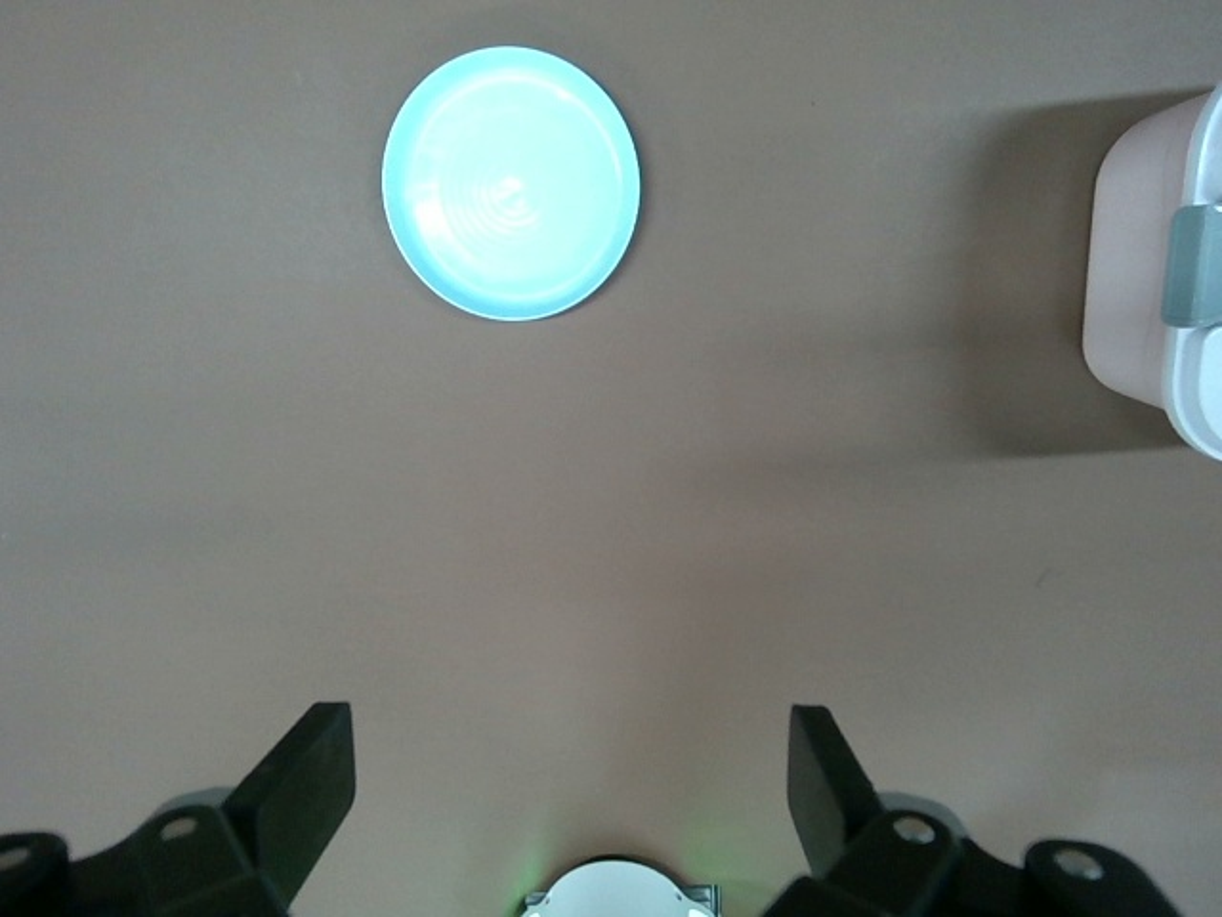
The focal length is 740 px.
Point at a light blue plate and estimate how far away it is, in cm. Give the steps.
Pixel: (510, 170)
Edges: (511, 48), (511, 319)
Size in pixels = 319 - 48 = 271 px
Actual size ≈ 18.4 cm
Distance from the camera = focal length × actual size / size in pixels = 740 × 18.4 / 271 = 50.2 cm
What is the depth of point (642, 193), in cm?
54.2
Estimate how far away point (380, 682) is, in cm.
65.8
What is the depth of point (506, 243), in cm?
54.7
